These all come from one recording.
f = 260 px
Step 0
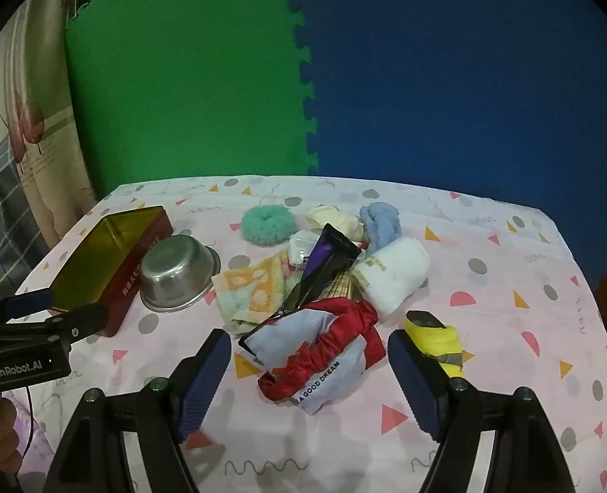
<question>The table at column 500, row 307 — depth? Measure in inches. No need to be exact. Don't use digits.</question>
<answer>Ten inches</answer>
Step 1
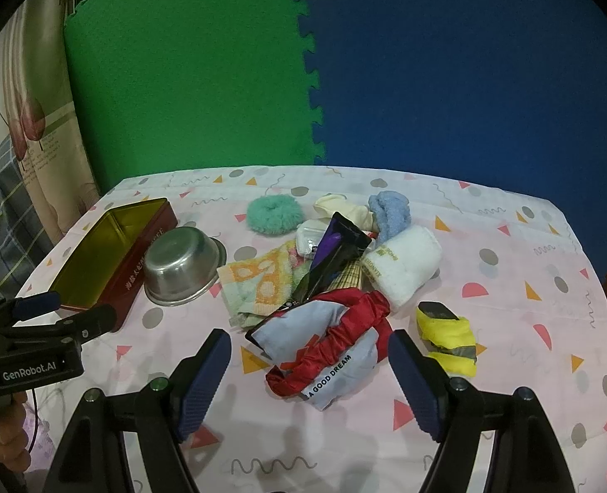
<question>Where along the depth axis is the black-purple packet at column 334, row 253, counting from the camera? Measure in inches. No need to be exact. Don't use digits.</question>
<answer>Nine inches</answer>
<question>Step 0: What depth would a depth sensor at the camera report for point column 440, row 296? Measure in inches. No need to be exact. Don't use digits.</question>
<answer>Eleven inches</answer>
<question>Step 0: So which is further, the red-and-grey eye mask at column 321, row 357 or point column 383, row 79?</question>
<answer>Point column 383, row 79</answer>
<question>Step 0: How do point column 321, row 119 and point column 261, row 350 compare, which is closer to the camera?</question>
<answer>Point column 261, row 350</answer>
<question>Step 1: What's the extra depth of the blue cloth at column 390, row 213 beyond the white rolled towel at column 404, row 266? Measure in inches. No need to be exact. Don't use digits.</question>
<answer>Two inches</answer>
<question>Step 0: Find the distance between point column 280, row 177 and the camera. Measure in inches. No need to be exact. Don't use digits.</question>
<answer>Twenty-one inches</answer>
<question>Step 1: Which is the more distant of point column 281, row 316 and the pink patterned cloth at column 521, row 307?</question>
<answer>The pink patterned cloth at column 521, row 307</answer>
